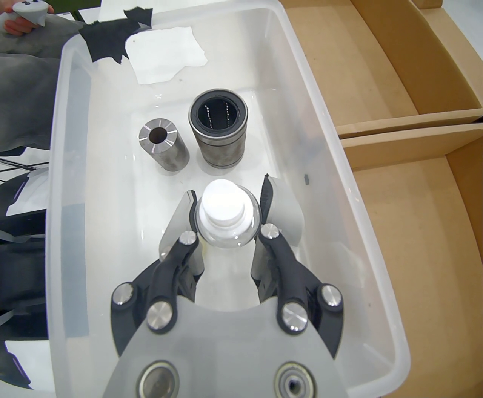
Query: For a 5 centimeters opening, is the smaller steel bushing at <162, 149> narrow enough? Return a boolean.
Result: true
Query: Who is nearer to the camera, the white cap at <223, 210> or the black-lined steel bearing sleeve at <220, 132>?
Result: the white cap
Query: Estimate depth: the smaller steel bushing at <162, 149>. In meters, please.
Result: 0.169 meters
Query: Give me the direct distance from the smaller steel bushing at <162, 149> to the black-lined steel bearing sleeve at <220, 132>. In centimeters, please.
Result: 6.0 centimeters
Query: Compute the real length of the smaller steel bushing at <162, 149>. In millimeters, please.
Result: 59 millimeters
